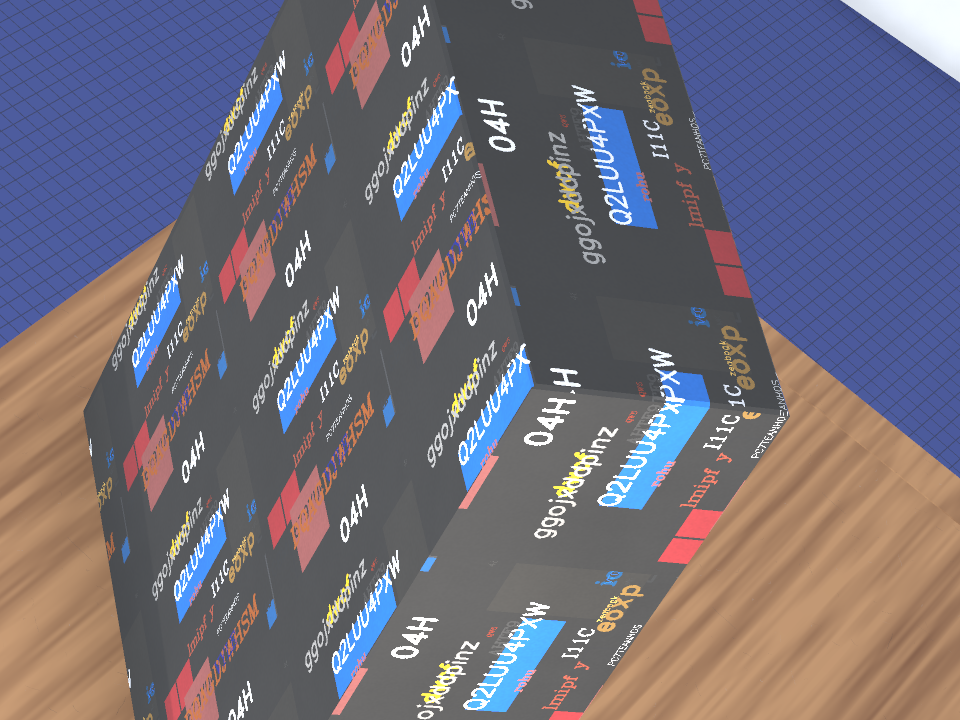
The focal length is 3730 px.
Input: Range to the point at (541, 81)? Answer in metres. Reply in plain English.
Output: 0.81 m, roughly.
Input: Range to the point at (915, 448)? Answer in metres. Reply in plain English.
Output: 1.12 m, roughly.
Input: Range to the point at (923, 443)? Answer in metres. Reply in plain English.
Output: 3.52 m, roughly.
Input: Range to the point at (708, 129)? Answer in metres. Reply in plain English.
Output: 3.70 m, roughly.
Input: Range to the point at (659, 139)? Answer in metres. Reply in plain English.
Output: 0.81 m, roughly.
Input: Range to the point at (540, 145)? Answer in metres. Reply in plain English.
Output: 0.79 m, roughly.
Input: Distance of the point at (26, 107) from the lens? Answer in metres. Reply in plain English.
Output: Maybe 3.34 m.
